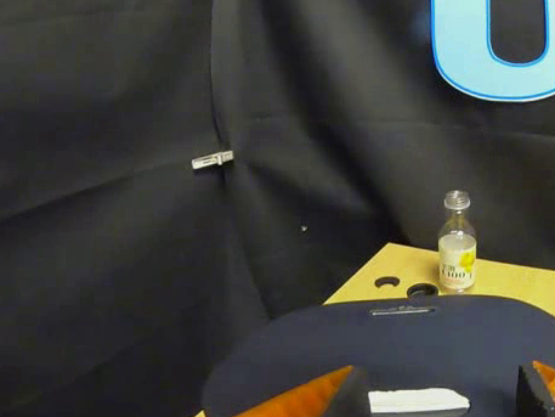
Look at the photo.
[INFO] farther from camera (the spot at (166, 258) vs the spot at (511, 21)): spot at (166, 258)
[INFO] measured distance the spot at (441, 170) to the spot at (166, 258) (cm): 63.7
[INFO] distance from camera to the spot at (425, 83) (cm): 69.9
